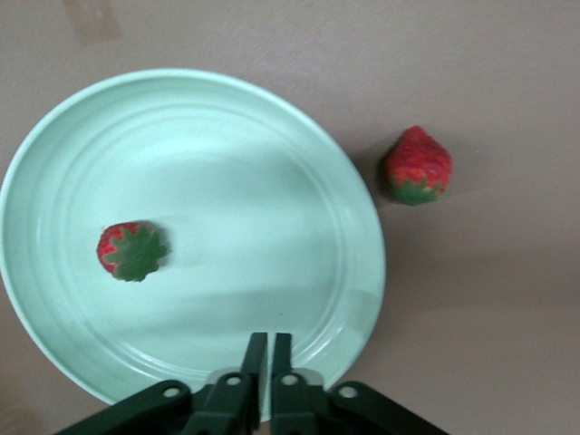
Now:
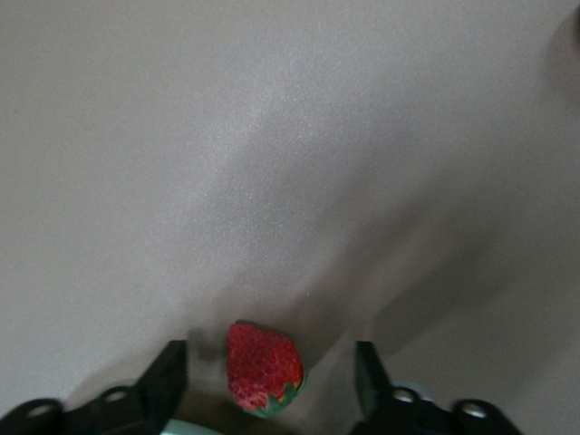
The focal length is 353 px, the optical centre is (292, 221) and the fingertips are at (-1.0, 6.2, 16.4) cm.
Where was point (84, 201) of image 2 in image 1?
out of view
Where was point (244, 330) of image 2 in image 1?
[419, 131]
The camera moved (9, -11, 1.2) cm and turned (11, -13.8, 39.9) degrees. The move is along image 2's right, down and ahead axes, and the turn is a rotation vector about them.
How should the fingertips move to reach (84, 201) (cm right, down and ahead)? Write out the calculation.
Same point in image 1: out of view, so can't triangulate
Depth by eye ≈ 15.9 cm
Right of the camera = (x - centre x) · depth / focal length = (84 - 292) · 15.9 / 353 = -9.4 cm
Down from the camera = (y - centre y) · depth / focal length = (201 - 221) · 15.9 / 353 = -0.9 cm
From the fingertips = (right, down, depth) - fingertips = (-9.4, -0.9, 15.9) - (-1.0, 6.2, 16.4) = (-8.4, -7.1, -0.5) cm
Between the fingers? no
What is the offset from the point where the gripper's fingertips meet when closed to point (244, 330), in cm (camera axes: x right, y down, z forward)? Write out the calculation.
Same point in image 1: (419, 131)
Lens distortion: small
Corrected for the turn = (419, 131) rotated by (-11, 13.8, -39.9) degrees = (436, 99)
Parallax in y = 99 - 330 = -231 px
Pixels from centre = 99 - 221 = -122 px
Depth = (focal length · move down - pixels from centre · move ahead) / parallax = (353 · (-11) - (-122) · 1.2) / (-231) = (-3883 - (-146.4)) / (-231) = -3736.6 / (-231) = 16.2 cm
Right of the camera = (x - centre x) · depth / focal length = (244 - 292) · 16.2 / 353 = -2.2 cm
Down from the camera = (y - centre y) · depth / focal length = (330 - 221) · 16.2 / 353 = 5.0 cm
From the fingertips = (right, down, depth) - fingertips = (-2.2, 5.0, 16.2) - (-1.0, 6.2, 16.4) = (-1.2, -1.2, -0.2) cm
Between the fingers? maybe
